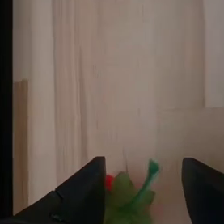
1. what is distance of the surface at (220, 126) to the camera
Answer in millimetres. Return JSON.
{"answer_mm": 108}
2. The surface at (142, 130) vs the green leafy stem located at (124, 219), which is nearer the lens? Return JSON.
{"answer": "green leafy stem located at (124, 219)"}
3. Need the closer of the surface at (94, 212) and the surface at (81, 17) to the camera. Return JSON.
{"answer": "surface at (94, 212)"}
4. Give me the direct distance from the green leafy stem located at (124, 219) to the surface at (221, 81). Answer in millimetres. Return JSON.
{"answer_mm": 69}
5. How far does the surface at (221, 81) lie from the point of view of this shot? Answer in millimetres. Return JSON.
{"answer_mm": 109}
6. Determine whether the surface at (210, 35) is located at a distance greater than 200 mm from the camera. Return JSON.
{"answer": false}
7. Need depth of the surface at (168, 169) from the camera. Answer in millimetres. Return JSON.
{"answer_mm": 119}
8. Kindly provide the distance between the surface at (142, 130) and the surface at (168, 169). Answer in millimetres. Return JSON.
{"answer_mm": 23}
